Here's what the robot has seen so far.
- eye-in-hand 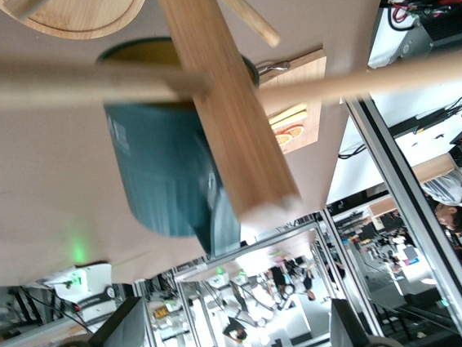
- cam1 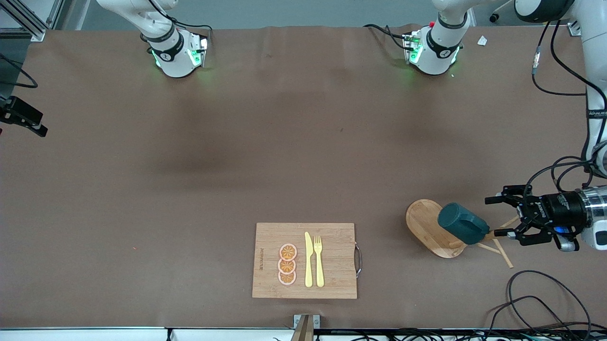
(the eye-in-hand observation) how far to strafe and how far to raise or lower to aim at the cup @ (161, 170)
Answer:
32 millimetres left; 76 millimetres up
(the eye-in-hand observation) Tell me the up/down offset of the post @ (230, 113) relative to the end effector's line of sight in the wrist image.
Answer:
96 millimetres up
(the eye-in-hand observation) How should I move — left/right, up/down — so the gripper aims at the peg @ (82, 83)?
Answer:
31 millimetres left; 97 millimetres up
